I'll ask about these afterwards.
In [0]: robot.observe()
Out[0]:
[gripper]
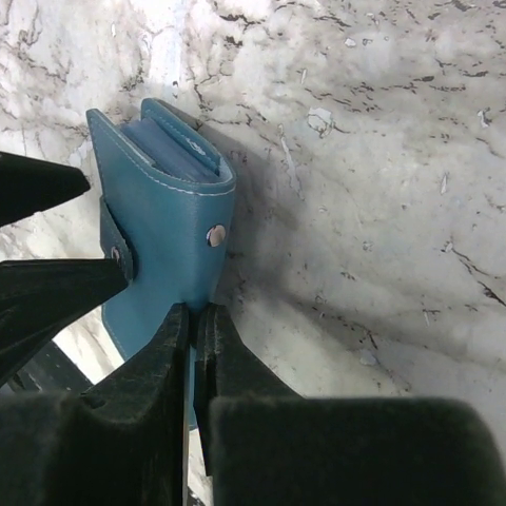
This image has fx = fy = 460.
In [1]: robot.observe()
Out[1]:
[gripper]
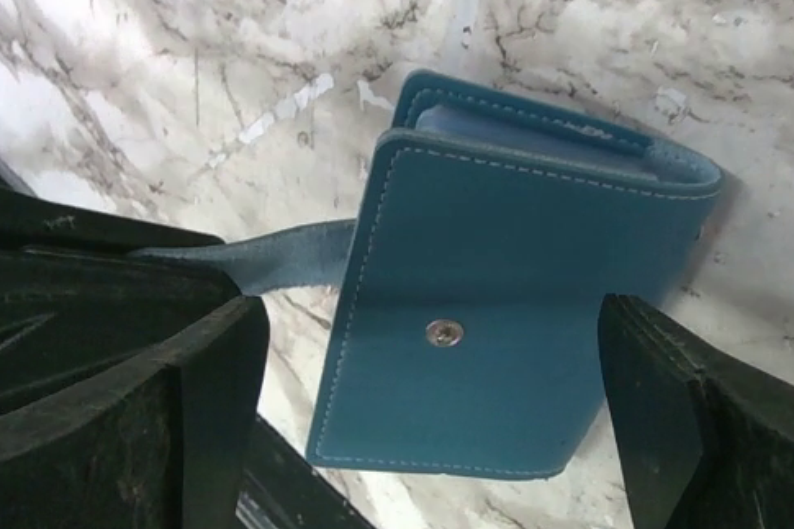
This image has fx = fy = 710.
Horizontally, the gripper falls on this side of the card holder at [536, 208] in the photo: left
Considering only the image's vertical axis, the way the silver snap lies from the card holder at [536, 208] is down.
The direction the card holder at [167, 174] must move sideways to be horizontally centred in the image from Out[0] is right.
